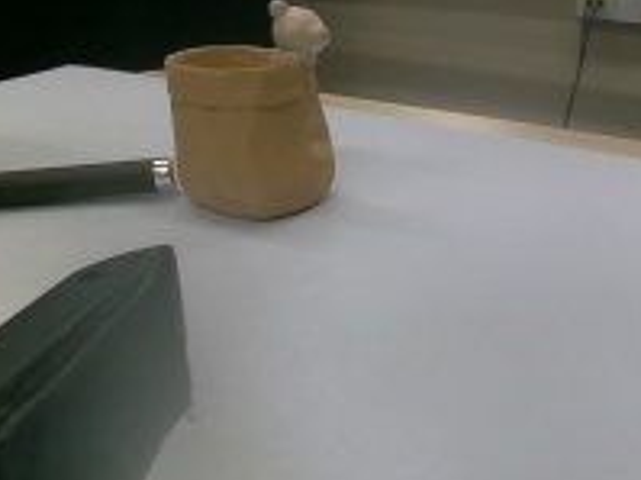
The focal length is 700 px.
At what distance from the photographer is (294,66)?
0.354 meters

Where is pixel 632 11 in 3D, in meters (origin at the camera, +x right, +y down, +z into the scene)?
(0.636, -0.470, 1.331)

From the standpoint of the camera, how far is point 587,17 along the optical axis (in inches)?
54.58

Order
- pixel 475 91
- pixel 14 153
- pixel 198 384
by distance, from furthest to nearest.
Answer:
pixel 475 91 → pixel 14 153 → pixel 198 384

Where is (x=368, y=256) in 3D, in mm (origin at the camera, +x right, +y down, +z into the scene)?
(24, 8, 330)

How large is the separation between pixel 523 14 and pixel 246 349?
4.597ft

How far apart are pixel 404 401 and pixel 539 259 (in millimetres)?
116

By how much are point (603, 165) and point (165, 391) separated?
38.6 centimetres

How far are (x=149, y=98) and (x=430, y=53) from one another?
3.822 ft

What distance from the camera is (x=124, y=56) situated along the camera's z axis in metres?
1.355

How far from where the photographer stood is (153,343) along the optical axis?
0.082m

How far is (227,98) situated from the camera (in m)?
0.351

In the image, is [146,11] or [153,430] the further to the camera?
[146,11]

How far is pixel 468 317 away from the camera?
0.277 meters

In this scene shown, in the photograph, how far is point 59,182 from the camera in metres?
0.407

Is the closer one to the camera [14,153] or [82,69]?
[14,153]

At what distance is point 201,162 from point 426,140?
17.1cm

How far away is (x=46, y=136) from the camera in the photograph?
527mm

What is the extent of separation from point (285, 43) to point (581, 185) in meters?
0.183

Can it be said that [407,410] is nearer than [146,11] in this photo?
Yes

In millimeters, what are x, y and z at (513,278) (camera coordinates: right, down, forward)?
(85, 17, 300)

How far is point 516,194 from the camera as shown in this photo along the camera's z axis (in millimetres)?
381

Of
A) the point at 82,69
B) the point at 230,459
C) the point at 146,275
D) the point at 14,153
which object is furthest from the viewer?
the point at 82,69
